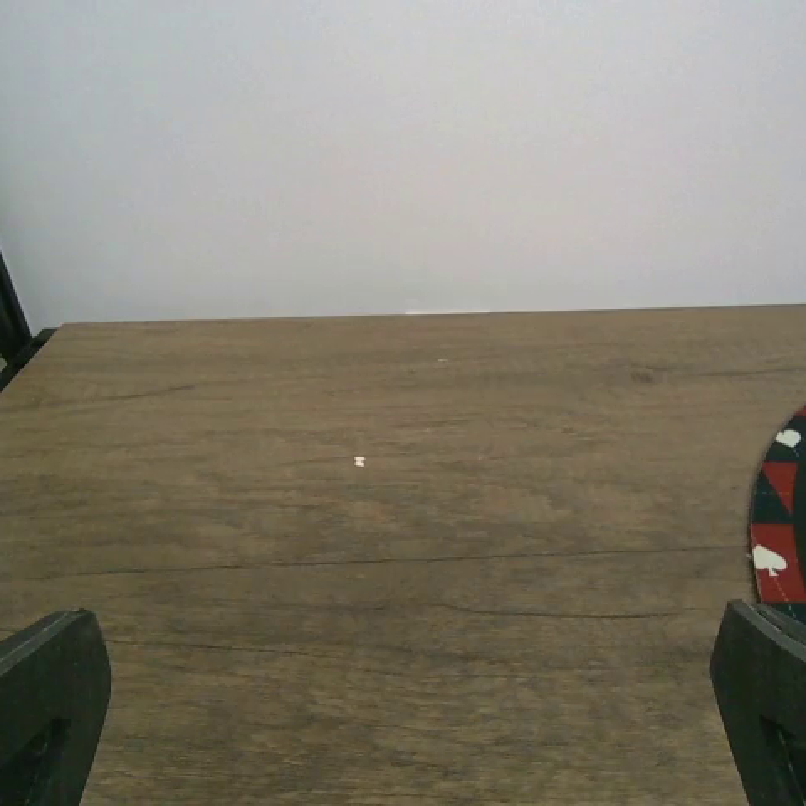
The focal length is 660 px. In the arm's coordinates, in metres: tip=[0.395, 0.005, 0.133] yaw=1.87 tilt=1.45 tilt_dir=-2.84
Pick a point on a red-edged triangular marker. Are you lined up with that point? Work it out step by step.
Red-edged triangular marker: at (778, 471)
Where the gripper would land if lowered straight down: below the image
Offset right in the image: about 0.175 m
Offset up in the image: about 0.186 m
Image right, in the arm's axes = (cos(yaw), sin(yaw)) = (cos(1.87), sin(1.87)) = (-0.295, 0.956)
Image up, in the arm's axes = (-sin(yaw), cos(yaw)) = (-0.956, -0.295)
Move = offset right * image right + offset up * image up = 0.175 * (-0.295, 0.956) + 0.186 * (-0.956, -0.295) = (-0.229, 0.112) m
Target = tip + move = (0.395, 0.005) + (-0.229, 0.112) = (0.166, 0.117) m
Length of the move = sqrt((-0.229)^2 + 0.112^2) = 0.255 m
Lined up (within 0.02 m)? 0.255 >= 0.02, so no
